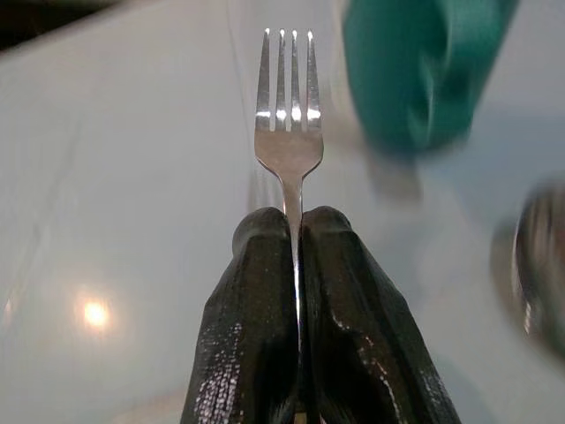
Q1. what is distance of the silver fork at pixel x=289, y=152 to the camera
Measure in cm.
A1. 11.7 cm.

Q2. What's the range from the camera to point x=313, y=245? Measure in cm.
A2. 7.4 cm.

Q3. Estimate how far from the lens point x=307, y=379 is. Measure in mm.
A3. 69 mm.

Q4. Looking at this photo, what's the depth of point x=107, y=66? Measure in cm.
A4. 30.3 cm.

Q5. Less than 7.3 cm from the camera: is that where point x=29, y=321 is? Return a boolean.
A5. False

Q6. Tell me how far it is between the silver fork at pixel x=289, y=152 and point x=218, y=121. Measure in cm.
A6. 11.7 cm.

